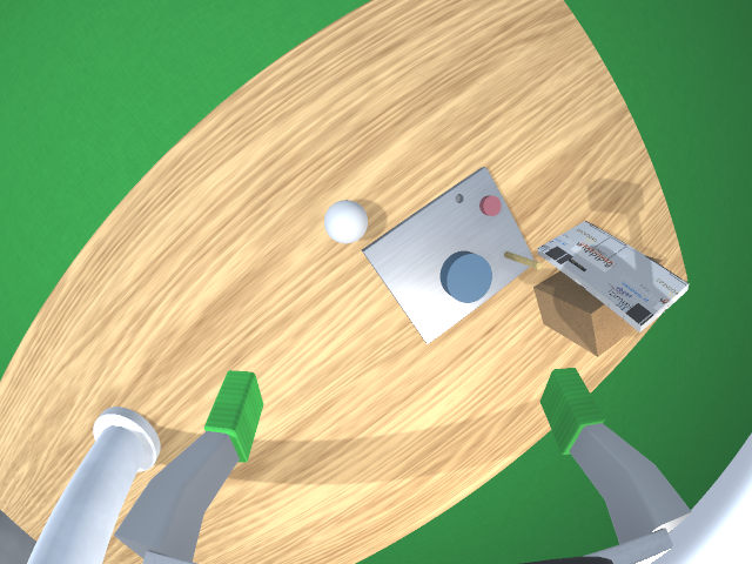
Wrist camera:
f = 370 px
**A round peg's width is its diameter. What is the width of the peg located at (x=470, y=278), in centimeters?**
5 cm

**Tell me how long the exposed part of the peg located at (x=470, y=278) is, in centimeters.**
2 cm

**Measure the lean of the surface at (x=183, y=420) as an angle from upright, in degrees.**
90°

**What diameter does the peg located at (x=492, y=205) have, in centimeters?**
2 cm

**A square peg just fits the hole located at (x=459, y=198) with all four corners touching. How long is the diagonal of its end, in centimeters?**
1 cm

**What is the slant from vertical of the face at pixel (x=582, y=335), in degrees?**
0°

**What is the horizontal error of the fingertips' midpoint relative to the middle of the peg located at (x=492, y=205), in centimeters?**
16 cm

